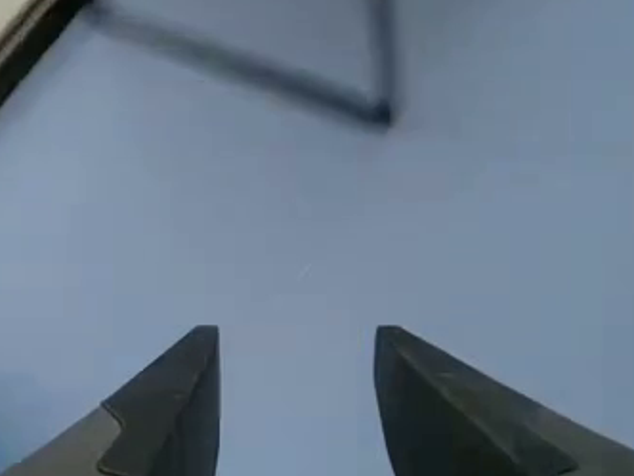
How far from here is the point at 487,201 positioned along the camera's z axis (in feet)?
0.920

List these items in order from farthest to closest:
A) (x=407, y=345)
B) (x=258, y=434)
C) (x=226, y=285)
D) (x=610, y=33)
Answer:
(x=610, y=33)
(x=226, y=285)
(x=258, y=434)
(x=407, y=345)

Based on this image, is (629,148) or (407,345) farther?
(629,148)

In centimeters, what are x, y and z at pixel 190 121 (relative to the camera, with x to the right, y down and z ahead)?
(-6.8, -6.2, 32.4)

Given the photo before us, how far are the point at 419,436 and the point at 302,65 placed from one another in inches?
10.61

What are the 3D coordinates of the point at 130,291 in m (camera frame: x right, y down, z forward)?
(-0.090, 0.026, 0.288)

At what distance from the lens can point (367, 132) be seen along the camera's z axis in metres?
0.304

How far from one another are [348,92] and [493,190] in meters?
0.087

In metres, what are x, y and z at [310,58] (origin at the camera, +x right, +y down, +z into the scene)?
(-0.005, -0.095, 0.329)

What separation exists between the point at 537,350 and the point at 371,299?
0.067 meters

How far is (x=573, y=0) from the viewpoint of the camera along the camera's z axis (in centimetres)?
31.8

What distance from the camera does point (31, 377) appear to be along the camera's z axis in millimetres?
277

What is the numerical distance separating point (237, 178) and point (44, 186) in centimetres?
11.0

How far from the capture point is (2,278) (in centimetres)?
30.2

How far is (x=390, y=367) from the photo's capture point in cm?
9.6

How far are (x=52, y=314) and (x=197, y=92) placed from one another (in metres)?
0.140

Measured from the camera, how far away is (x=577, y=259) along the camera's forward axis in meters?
0.264

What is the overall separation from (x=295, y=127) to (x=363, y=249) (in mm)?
76

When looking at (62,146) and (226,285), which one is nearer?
(226,285)

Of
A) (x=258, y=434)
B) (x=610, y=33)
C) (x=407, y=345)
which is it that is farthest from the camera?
(x=610, y=33)

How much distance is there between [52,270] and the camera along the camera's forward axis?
299mm

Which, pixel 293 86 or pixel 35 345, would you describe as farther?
pixel 293 86

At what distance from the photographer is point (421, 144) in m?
0.297
